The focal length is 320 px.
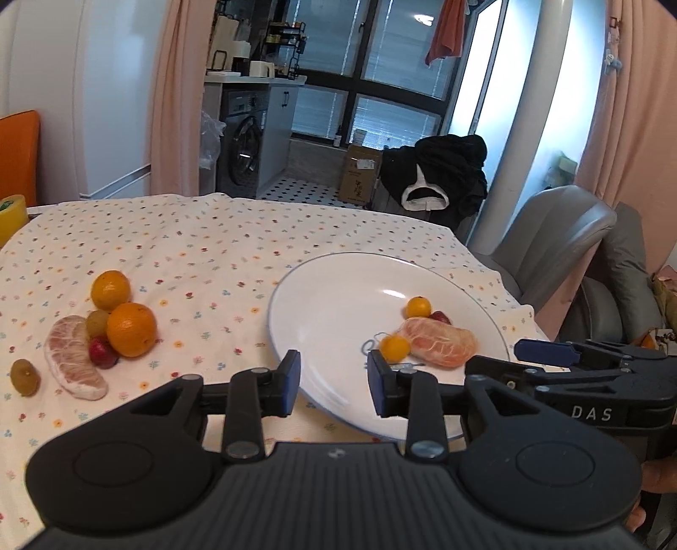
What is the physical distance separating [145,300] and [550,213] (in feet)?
4.00

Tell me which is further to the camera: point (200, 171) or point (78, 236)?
point (200, 171)

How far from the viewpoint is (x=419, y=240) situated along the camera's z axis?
47.1 centimetres

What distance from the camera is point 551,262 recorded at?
0.82 m

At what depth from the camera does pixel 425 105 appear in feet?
7.49

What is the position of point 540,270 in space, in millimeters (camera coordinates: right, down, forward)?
(686, -42, 895)

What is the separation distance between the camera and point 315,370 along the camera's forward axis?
226 mm

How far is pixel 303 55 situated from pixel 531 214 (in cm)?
232.9

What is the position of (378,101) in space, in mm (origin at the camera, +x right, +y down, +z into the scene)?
(364, -1556, 2367)

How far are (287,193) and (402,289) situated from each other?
225.2cm

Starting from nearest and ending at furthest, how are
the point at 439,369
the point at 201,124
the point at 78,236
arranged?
the point at 439,369
the point at 78,236
the point at 201,124

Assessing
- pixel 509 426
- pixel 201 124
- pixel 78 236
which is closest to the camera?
pixel 509 426

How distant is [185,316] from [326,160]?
102.20 inches

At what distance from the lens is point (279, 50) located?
7.048 ft

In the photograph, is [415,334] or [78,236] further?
[78,236]

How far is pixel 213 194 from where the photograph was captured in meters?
0.46

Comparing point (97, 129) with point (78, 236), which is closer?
point (78, 236)

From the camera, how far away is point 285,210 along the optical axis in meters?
0.46

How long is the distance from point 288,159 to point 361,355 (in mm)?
2718

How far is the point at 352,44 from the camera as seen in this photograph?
211.0 centimetres

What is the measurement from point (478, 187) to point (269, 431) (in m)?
1.16

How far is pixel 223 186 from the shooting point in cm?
160.2

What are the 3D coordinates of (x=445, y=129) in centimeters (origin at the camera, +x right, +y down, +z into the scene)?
(91.0, -126.7, 227.5)
